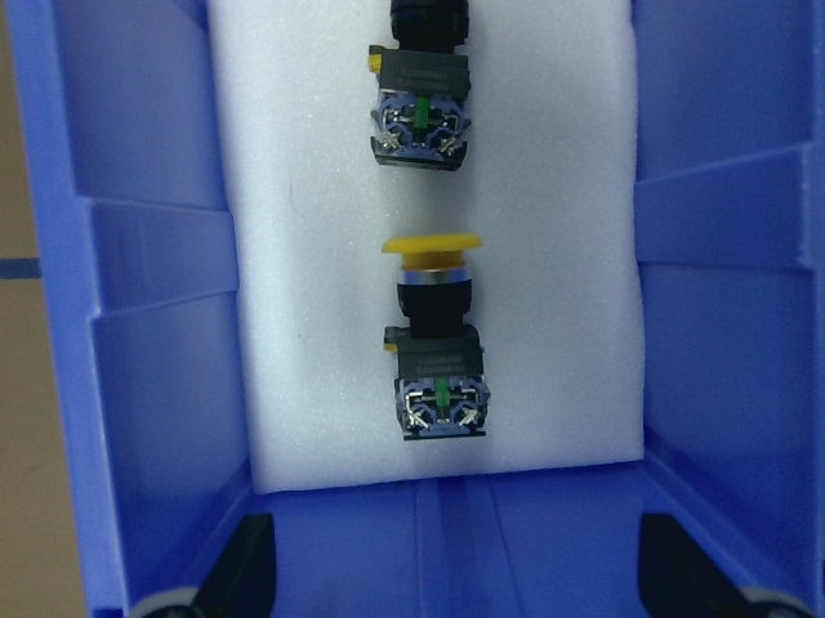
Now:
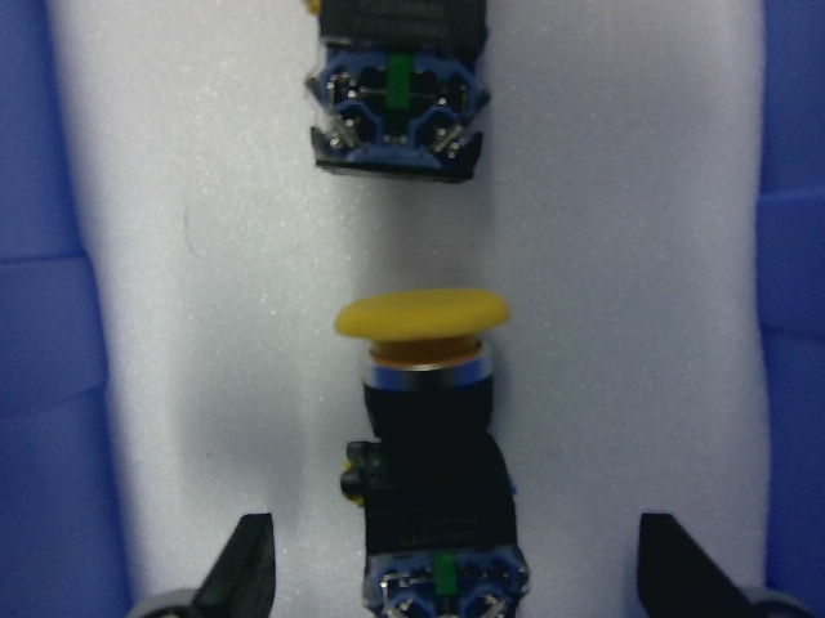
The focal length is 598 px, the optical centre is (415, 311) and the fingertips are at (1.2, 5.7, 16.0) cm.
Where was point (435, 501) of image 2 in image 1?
[437, 349]
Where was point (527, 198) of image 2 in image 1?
[495, 181]
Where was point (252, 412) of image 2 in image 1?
[326, 309]
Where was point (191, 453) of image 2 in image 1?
[288, 335]
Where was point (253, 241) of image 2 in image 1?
[330, 204]
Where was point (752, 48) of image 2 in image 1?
[630, 93]
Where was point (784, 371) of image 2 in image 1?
[650, 288]
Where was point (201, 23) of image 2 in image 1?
[303, 73]
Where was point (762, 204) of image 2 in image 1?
[637, 186]
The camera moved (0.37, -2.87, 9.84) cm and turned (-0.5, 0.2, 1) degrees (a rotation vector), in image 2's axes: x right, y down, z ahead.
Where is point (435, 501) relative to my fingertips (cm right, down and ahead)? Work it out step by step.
In image 1: (437, 349)
Lens distortion: small
Without the rotation = (437, 349) rotated by (0.5, -0.2, -1) degrees = (436, 343)
Parallax in y = 343 - 501 = -158 px
Pixels from centre = 343 - 311 = 32 px
Depth = (focal length * move down - pixels from centre * move ahead) / parallax = (598 * (-2.87) - 32 * 9.84) / (-158) = (-1716.26 - 314.88) / (-158) = -2031.14 / (-158) = 12.9 cm
Right of the camera = (x - centre x) * depth / focal length = (435 - 415) * 12.9 / 598 = 0.4 cm
Down from the camera = (y - centre y) * depth / focal length = (501 - 311) * 12.9 / 598 = 4.1 cm
Offset = (right, down, depth) - fingertips = (0.4, 4.1, 12.9) - (1.2, 5.7, 16.0) = (-0.8, -1.6, -3.1) cm
Between the fingers? no
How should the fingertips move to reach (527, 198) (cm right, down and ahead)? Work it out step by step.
In image 1: (495, 181)
Lens distortion: small
Without the rotation = (495, 181) rotated by (0.5, -0.2, -1) degrees = (491, 174)
Parallax in x = 491 - 527 = -36 px
Pixels from centre = 491 - 415 = 76 px
Depth = (focal length * move right - pixels from centre * move ahead) / parallax = (598 * 0.37 - 76 * 9.84) / (-36) = (221.26 - 747.84) / (-36) = -526.58 / (-36) = 14.6 cm
Right of the camera = (x - centre x) * depth / focal length = (527 - 415) * 14.6 / 598 = 2.7 cm
Down from the camera = (y - centre y) * depth / focal length = (198 - 311) * 14.6 / 598 = -2.8 cm
Offset = (right, down, depth) - fingertips = (2.7, -2.8, 14.6) - (1.2, 5.7, 16.0) = (1.5, -8.5, -1.4) cm
Between the fingers? no
